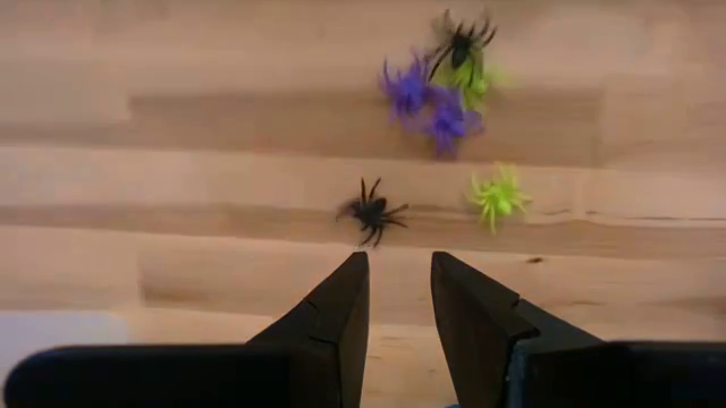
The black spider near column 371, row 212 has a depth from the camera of 7.2 inches.
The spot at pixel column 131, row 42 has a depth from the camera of 6.8 inches.
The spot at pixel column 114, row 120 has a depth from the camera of 7.1 inches.
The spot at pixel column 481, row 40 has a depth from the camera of 6.3 inches.
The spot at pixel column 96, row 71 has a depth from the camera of 6.9 inches.
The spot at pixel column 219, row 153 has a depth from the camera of 7.1 inches.
